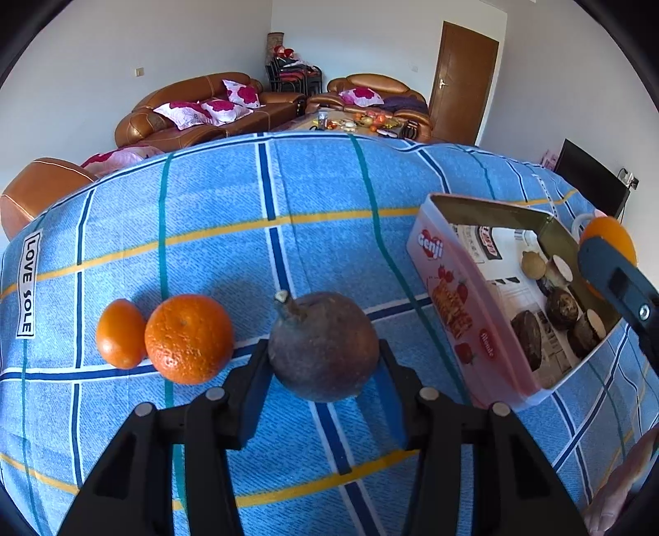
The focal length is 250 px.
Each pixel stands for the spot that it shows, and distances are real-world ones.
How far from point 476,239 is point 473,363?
129 mm

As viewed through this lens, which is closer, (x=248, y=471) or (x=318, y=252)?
(x=248, y=471)

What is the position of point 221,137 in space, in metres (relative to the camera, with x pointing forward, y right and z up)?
(1.523, -0.733, 1.057)

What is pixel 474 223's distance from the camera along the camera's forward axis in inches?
7.59

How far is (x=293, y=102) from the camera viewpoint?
2.369 m

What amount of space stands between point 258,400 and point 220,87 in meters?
2.954

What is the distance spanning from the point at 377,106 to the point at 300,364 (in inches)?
129.05

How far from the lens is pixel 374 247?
0.602ft

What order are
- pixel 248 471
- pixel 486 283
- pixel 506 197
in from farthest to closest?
pixel 506 197, pixel 486 283, pixel 248 471

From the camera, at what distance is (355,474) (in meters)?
0.089

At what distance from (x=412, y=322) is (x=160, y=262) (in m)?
0.164

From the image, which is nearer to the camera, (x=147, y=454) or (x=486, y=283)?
(x=147, y=454)

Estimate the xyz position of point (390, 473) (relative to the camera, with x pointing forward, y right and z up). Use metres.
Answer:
(0.088, 0.032, -0.089)

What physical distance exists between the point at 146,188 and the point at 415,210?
0.215 meters

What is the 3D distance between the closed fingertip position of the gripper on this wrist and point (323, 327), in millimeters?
45

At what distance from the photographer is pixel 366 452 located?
0.097 meters

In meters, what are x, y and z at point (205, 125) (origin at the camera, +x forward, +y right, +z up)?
(1.432, -0.847, 1.132)

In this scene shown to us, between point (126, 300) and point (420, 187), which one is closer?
point (126, 300)

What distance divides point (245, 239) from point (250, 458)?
0.419 feet

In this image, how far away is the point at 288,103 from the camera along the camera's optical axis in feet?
7.650

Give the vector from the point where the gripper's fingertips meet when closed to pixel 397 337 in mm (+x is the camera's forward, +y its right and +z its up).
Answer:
(9, 44, 3)

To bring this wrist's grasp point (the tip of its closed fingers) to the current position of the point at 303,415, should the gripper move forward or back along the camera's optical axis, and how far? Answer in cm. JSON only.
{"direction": "back", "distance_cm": 2.3}

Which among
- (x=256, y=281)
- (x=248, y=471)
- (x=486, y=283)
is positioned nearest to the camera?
(x=248, y=471)

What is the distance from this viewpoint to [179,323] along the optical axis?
99 mm

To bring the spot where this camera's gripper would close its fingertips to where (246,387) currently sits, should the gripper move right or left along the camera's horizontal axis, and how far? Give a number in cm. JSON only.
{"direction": "left", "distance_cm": 2.6}

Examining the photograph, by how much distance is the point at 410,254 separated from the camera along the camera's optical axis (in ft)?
0.594

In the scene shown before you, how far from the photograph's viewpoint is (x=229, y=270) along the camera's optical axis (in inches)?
5.84
